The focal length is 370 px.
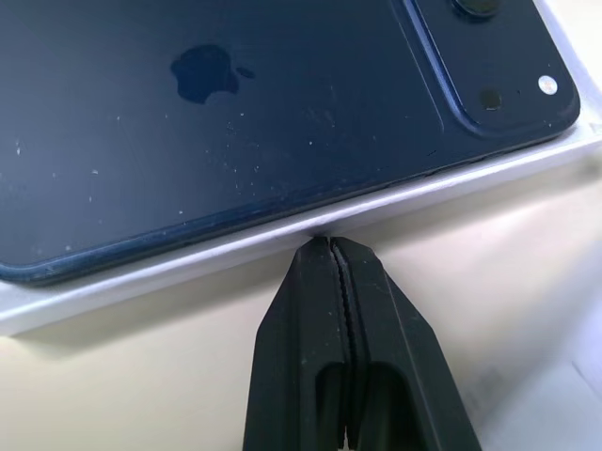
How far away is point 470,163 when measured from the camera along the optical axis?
0.10 meters

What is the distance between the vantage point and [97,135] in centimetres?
8.1

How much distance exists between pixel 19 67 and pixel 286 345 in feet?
0.29

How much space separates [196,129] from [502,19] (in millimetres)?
94

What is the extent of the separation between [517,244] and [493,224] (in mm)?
10

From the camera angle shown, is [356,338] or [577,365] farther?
[577,365]

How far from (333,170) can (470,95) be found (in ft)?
0.15

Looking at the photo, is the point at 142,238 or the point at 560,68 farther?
the point at 560,68

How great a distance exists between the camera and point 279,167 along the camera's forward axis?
84mm

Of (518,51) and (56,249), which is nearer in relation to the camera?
(56,249)

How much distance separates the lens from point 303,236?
9.4 centimetres

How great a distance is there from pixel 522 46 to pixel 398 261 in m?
0.07

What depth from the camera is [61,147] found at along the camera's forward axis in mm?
80

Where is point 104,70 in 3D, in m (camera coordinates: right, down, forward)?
(-0.044, -0.036, 0.085)

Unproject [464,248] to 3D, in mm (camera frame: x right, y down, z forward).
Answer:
(51, 7, 112)

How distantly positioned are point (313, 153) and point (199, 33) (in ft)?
0.14

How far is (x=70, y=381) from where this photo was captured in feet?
0.31

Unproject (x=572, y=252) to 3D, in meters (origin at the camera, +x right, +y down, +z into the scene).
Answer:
(0.088, 0.009, 0.116)

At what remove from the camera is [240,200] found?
0.08 m

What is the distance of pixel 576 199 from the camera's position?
0.12 metres

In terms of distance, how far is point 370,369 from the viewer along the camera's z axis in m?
0.06
